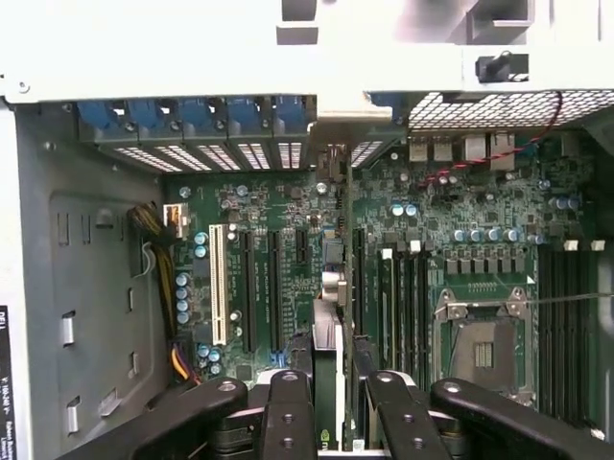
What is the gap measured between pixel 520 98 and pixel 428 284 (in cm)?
14.4

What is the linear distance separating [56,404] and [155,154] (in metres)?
0.125

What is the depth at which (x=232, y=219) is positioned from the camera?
0.916ft

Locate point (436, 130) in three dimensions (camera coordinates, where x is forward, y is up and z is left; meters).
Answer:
(0.250, 0.069, -0.087)

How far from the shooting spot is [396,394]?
97 mm

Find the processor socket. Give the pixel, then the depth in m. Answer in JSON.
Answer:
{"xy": [481, 350], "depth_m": 0.287}

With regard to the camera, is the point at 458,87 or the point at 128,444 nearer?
the point at 128,444

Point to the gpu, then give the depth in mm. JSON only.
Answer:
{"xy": [327, 336], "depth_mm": 144}

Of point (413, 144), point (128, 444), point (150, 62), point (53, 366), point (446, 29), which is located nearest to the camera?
point (128, 444)

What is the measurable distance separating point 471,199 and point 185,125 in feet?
0.705

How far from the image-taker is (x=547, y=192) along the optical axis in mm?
287

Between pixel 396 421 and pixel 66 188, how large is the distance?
15.8cm

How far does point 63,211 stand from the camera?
159 mm

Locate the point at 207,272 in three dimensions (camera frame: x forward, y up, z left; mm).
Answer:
(274, -28, 71)

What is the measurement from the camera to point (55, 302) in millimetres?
152

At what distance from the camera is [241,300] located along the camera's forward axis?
280mm

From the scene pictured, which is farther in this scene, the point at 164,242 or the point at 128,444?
the point at 164,242

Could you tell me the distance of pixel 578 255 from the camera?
0.934 feet

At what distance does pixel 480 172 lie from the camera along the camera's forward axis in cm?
28.2
